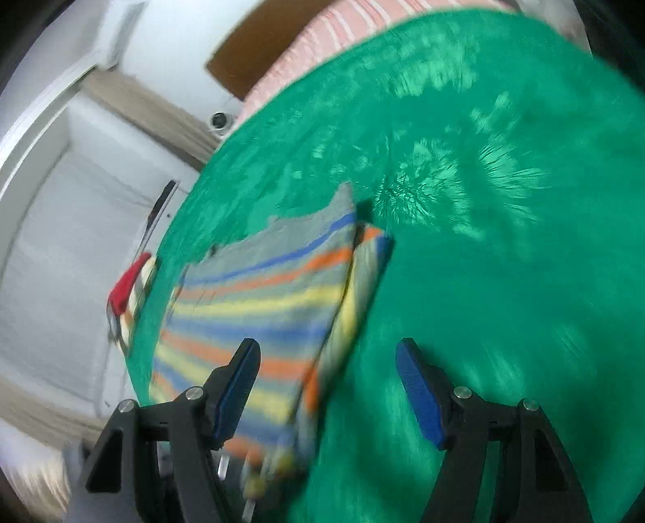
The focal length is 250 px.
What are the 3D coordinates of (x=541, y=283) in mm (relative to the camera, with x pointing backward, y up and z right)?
(-84, -8, 103)

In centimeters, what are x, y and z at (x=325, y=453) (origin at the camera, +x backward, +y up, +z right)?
(-11.3, -10.9, 0.2)

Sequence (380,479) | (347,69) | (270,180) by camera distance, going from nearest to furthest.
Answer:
(380,479)
(270,180)
(347,69)

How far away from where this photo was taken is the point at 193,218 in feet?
2.141

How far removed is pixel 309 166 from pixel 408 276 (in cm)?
20.7

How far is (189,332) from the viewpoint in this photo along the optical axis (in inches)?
11.60

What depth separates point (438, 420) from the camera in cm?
6.0

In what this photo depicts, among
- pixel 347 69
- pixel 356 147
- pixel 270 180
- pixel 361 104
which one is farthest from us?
pixel 347 69

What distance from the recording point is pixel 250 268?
259 mm

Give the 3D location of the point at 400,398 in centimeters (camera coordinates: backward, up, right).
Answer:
(-10.7, -6.7, 3.9)

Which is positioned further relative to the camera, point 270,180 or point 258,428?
point 270,180

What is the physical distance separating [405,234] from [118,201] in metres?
2.941

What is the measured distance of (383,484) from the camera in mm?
85

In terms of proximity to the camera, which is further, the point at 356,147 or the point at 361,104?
the point at 361,104

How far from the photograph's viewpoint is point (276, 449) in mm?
125

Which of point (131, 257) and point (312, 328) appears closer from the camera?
point (312, 328)

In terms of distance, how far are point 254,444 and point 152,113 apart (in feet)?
8.867

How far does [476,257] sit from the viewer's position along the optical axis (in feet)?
0.378

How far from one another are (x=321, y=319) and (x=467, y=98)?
0.747 feet

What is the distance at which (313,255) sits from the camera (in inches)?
7.59

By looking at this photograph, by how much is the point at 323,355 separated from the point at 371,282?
0.053m

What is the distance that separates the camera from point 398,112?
0.225 m

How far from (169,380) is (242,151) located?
0.593 m
